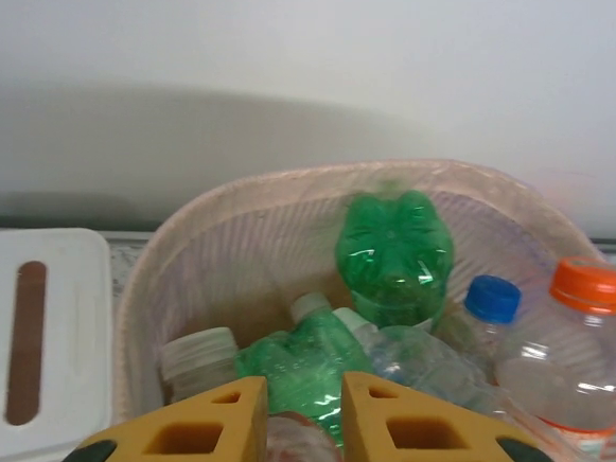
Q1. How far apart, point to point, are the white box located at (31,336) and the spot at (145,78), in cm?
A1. approx 23.1 cm

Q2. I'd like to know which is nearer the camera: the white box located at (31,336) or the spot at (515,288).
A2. The spot at (515,288) is the nearer one.

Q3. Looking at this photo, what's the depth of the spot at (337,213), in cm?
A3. I'd estimate 22.8 cm.

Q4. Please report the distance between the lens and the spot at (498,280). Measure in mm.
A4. Around 261 mm.

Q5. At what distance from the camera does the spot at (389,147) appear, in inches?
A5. Roughly 18.7 in.

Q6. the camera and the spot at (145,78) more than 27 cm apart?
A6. Yep.

